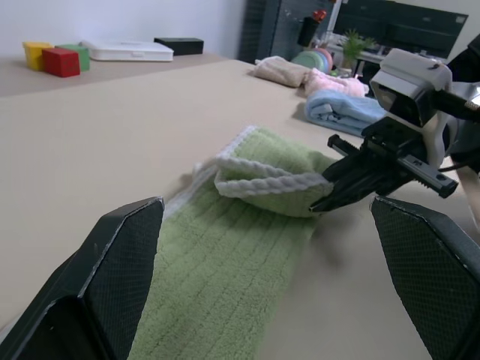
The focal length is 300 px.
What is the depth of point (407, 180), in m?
0.241
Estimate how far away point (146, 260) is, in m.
0.086
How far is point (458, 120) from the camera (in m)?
0.244
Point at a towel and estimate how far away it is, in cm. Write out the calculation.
Location: (331, 109)
Endpoints: (339, 131), (349, 96)
Span in the image = √((349 − 339)² + (131 − 96)²) = 36 px
Actual span ≈ 6.2 cm
Depth = focal length × actual span ÷ span in the image = 300 × 6.2 ÷ 36 = 51.7 cm
